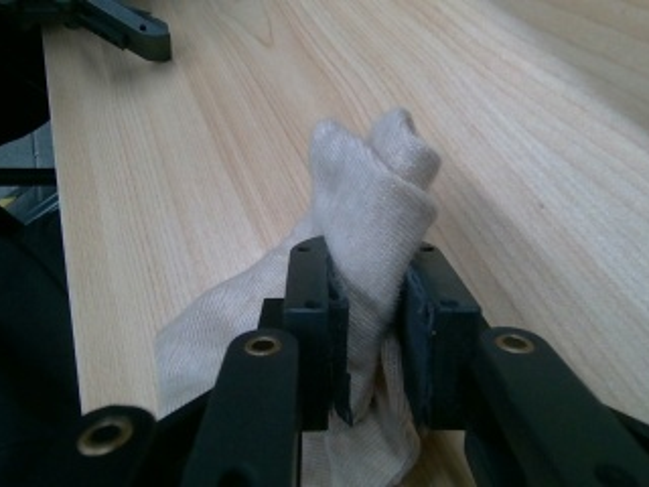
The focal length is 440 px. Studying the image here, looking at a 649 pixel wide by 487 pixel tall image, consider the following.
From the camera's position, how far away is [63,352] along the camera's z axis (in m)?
0.252

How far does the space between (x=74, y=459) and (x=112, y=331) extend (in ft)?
0.403

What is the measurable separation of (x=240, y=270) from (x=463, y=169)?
8.0cm

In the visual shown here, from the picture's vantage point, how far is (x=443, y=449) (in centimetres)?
8.9

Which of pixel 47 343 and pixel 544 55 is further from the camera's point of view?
pixel 47 343

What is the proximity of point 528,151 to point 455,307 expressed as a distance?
0.267ft

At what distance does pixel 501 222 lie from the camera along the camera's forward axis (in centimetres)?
12.4

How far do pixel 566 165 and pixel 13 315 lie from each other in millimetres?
302

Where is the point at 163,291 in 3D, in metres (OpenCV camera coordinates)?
(-0.059, 0.017, 0.161)

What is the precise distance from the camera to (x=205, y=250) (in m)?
0.161

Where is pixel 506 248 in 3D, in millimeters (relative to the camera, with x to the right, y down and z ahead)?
(50, 1, 120)

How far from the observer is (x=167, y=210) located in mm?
179

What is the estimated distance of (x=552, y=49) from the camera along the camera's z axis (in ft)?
0.465

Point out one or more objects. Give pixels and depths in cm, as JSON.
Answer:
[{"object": "cloth", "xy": [372, 203], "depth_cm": 8.8}]

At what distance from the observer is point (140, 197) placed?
7.42 inches

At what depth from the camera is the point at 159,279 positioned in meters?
0.164

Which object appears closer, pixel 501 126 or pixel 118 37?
pixel 501 126

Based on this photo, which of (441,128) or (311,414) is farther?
(441,128)
